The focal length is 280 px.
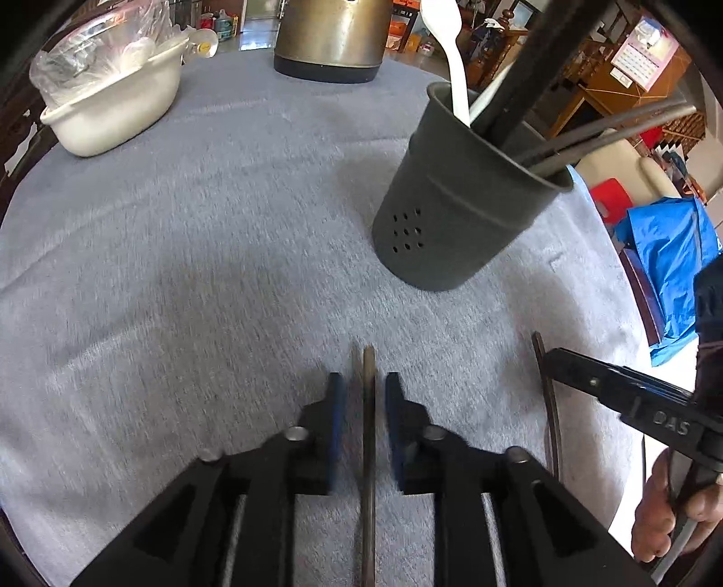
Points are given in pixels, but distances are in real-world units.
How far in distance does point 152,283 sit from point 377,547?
0.691ft

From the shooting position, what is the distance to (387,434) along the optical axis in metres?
0.14

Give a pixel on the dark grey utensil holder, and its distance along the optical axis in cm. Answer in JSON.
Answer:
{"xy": [457, 203], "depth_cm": 11.8}

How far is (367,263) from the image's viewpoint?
0.18m

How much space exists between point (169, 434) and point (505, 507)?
6.19 inches

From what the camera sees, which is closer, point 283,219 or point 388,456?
point 388,456

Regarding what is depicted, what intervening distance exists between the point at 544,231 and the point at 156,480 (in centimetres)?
41.0

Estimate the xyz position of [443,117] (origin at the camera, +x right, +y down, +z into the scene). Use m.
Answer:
(0.036, -0.083, 0.095)

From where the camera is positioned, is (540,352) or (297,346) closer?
(297,346)

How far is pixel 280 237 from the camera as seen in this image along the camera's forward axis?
6.96 inches

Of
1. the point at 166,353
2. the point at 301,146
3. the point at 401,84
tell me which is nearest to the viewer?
the point at 166,353

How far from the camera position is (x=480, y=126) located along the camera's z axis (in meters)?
0.11

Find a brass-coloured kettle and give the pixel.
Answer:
(332, 35)

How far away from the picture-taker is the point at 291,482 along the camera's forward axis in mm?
65

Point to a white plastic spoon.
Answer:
[452,54]

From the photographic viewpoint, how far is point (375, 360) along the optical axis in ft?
0.50

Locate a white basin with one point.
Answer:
(113,113)

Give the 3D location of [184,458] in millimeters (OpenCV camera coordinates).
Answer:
(-94, 80, 111)

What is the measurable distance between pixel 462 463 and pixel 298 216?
17.9 cm

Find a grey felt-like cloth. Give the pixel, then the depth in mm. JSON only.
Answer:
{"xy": [190, 235], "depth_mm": 162}

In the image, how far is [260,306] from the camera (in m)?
0.15

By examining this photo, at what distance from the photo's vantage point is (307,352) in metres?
0.15
